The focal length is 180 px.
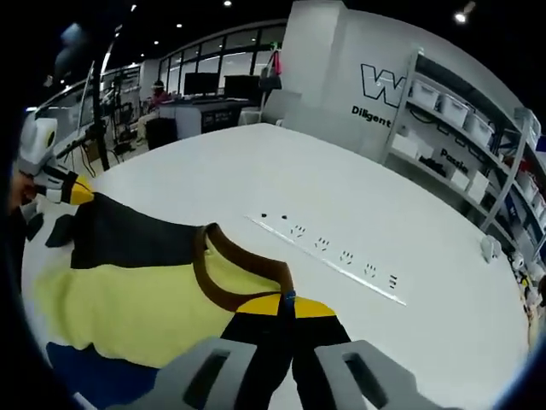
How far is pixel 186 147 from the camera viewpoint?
48.3 centimetres

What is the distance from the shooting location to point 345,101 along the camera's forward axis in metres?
1.88

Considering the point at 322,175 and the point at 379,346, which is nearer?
the point at 379,346

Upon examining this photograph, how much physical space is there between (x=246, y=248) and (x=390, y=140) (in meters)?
1.72

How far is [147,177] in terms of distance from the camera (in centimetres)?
32.5

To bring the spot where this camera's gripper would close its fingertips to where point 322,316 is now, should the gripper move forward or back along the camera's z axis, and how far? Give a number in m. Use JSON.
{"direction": "back", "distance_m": 0.047}

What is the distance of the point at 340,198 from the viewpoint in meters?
0.38

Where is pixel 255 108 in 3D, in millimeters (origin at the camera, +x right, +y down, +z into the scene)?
(-355, -1345, 2013)

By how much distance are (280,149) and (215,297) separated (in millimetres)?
495

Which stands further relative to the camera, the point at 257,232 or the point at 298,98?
the point at 298,98

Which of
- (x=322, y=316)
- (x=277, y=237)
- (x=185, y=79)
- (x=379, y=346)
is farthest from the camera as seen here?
(x=185, y=79)

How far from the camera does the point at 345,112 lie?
6.454ft

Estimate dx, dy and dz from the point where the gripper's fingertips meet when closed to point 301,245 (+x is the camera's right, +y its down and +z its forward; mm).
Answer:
(15, -10, 126)

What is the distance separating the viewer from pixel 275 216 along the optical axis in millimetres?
294

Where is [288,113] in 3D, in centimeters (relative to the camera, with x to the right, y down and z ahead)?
(3.0, -54.5, 86.8)

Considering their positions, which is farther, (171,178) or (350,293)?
(171,178)

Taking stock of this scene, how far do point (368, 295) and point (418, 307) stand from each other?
9.6 centimetres

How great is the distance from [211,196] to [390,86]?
2.41m

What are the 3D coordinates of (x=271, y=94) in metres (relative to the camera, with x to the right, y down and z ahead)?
(-0.141, -1.469, 1.864)

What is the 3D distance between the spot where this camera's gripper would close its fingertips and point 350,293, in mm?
113

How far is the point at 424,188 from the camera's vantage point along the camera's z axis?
1.73 metres

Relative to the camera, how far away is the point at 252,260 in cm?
17.3

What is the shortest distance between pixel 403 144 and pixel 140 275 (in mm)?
1911

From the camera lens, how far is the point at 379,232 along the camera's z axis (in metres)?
0.31

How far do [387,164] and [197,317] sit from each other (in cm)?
231.5

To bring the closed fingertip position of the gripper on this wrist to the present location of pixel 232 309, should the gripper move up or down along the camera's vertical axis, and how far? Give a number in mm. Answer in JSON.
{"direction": "down", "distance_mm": 38}

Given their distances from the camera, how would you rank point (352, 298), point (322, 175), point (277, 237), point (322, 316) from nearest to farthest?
1. point (322, 316)
2. point (352, 298)
3. point (277, 237)
4. point (322, 175)
